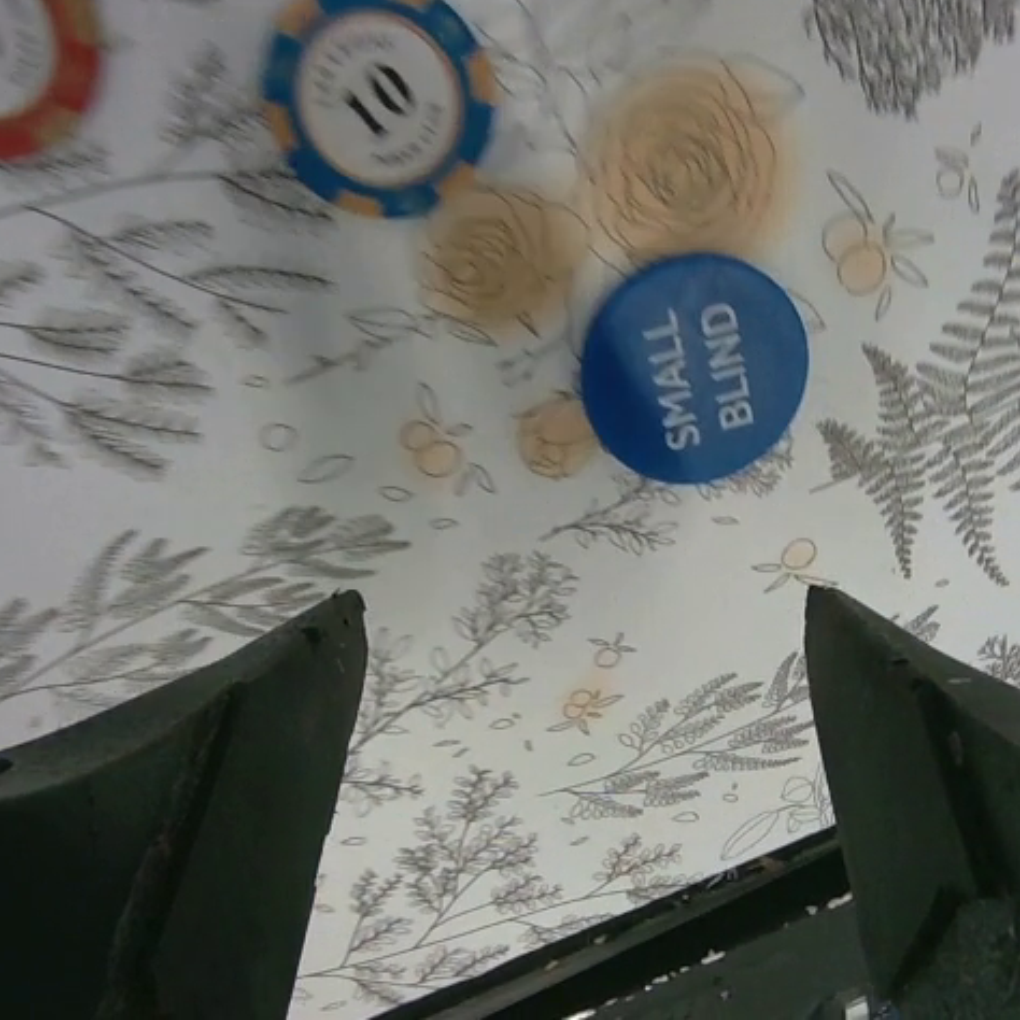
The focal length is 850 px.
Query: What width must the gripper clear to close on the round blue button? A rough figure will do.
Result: 5cm
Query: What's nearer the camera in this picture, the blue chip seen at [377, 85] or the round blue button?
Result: the blue chip
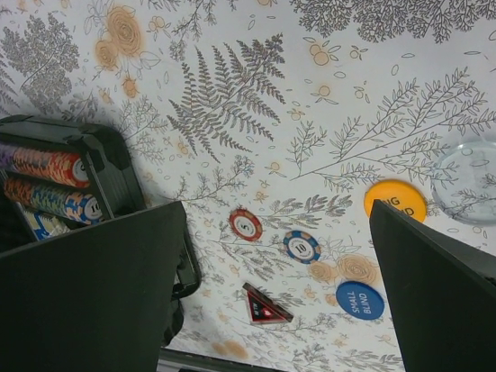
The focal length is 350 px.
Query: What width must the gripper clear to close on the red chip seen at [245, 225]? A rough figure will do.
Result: 4cm
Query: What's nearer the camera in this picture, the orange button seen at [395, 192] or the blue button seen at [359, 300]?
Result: the orange button
